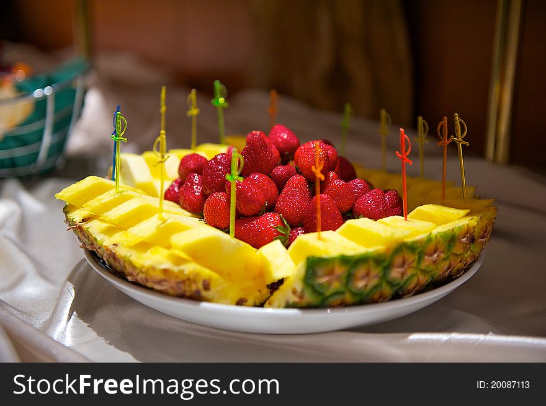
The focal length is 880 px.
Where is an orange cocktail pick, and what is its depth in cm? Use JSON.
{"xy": [317, 183], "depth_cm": 62.1}
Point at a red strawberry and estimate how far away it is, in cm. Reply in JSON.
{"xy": [262, 229], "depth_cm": 65.2}
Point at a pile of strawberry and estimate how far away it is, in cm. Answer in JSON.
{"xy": [278, 189], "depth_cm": 70.6}
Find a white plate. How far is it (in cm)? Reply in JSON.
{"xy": [279, 315], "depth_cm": 58.6}
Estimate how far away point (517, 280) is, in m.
0.75
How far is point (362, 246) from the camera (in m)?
0.60
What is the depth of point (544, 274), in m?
0.76
